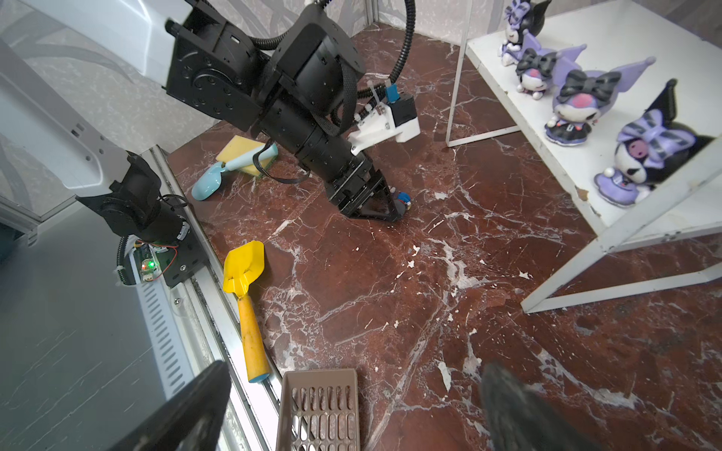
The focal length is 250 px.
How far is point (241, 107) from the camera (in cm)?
23.7
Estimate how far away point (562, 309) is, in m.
0.30
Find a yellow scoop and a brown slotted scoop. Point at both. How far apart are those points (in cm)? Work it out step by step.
Yellow scoop: pixel (244, 260), depth ≈ 39.4 cm
Brown slotted scoop: pixel (319, 393), depth ≈ 29.7 cm
Difference in the image plane ≈ 18.5 cm
Depth difference = 39.4 - 29.7 = 9.7 cm
Straight-line distance = √(difference in the image plane² + depth difference²) = √(18.5² + 9.7²) = 20.9 cm
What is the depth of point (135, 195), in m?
0.35
